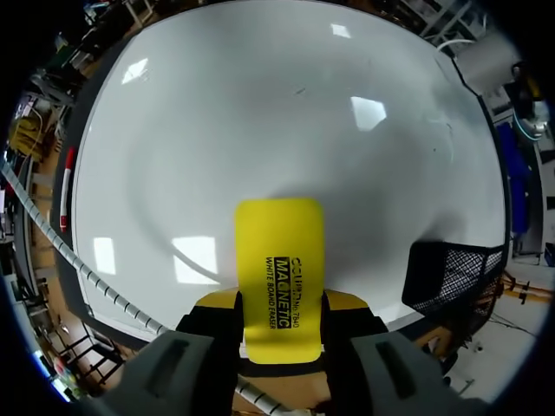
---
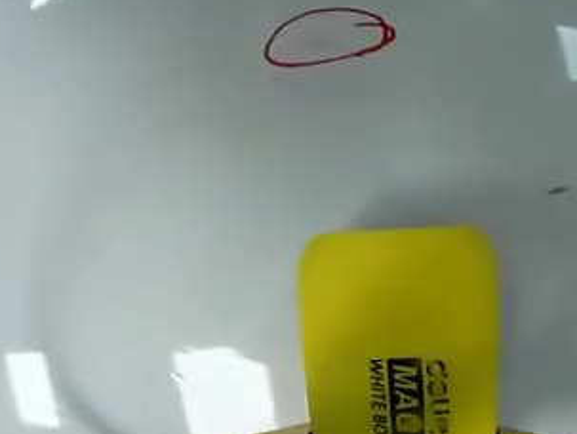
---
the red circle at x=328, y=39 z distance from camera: 5.7 inches
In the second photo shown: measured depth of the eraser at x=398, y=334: 3.2 inches
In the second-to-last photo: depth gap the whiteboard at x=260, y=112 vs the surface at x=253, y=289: 2.5 inches
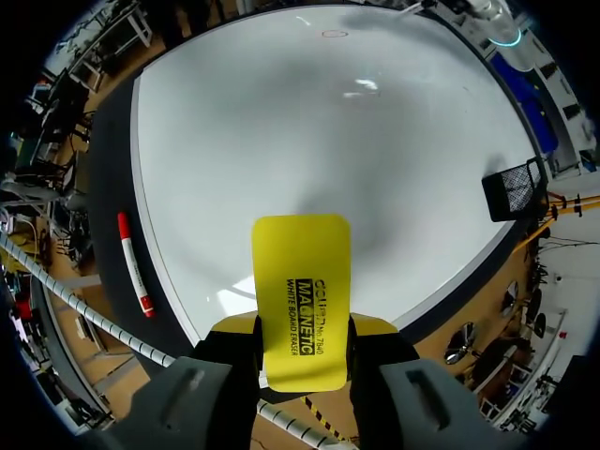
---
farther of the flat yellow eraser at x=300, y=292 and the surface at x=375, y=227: the surface at x=375, y=227
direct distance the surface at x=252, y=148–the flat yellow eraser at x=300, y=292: 6.5 inches
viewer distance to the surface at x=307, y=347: 3.6 inches
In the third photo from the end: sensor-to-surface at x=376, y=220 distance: 6.2 inches
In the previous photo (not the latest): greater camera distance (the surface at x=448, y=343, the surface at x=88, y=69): the surface at x=88, y=69
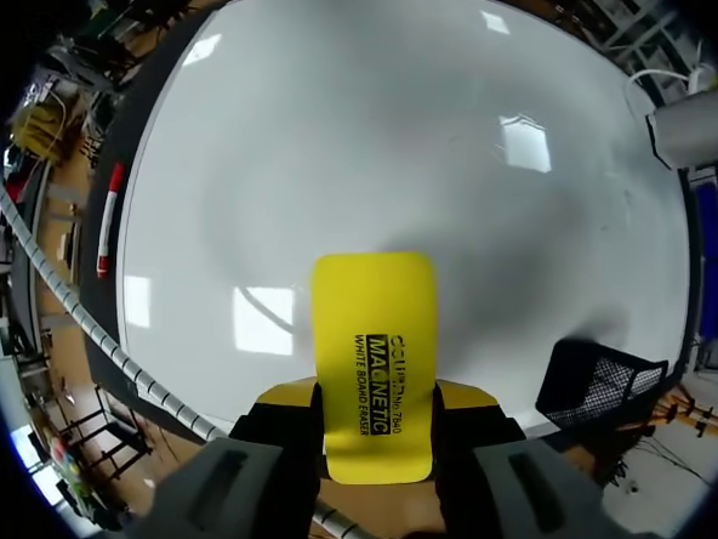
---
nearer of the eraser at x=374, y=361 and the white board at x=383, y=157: the eraser
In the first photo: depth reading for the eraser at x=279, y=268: 3.7 inches
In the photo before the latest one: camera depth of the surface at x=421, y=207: 7.8 inches
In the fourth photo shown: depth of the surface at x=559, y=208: 6.8 inches
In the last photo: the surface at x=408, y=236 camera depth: 7.1 inches
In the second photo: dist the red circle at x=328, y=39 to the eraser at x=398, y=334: 4.5 inches
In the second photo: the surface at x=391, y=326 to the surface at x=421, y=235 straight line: 0.8 inches
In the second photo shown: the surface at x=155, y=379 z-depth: 5.8 inches
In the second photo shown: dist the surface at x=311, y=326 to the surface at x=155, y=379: 3.7 inches
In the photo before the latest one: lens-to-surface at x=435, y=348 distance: 8.0 inches
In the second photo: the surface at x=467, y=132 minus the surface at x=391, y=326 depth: 1.7 inches
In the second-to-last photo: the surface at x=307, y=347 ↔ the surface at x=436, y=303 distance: 7.7 inches
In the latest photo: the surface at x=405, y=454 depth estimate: 3.4 inches
